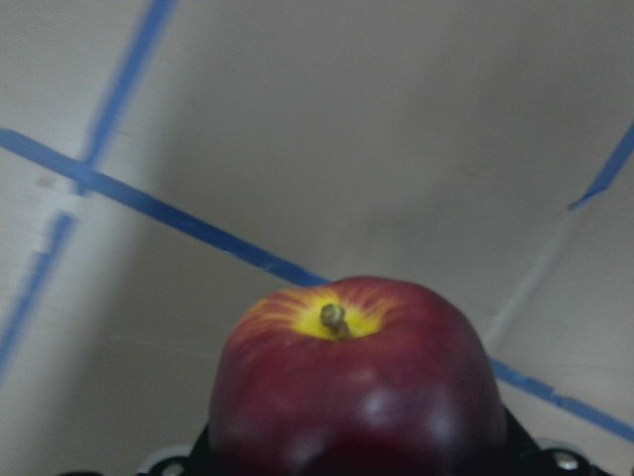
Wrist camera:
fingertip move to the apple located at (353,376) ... left by 2 mm, up by 20 mm, back by 23 mm
